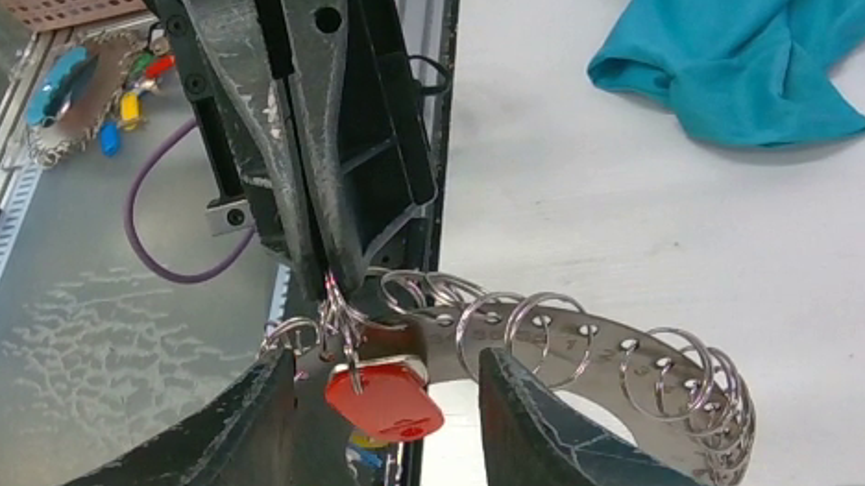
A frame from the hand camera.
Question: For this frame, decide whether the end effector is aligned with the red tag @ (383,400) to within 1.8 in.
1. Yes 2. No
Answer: 1

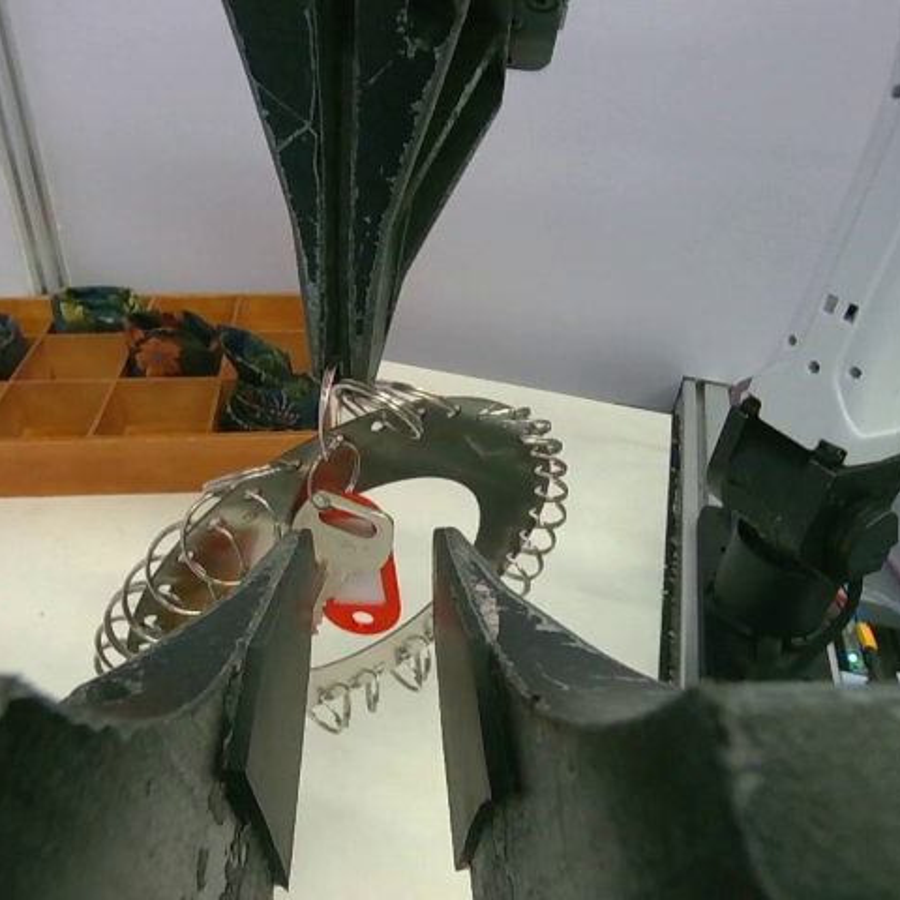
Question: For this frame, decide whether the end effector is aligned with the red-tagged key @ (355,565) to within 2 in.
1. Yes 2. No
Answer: 1

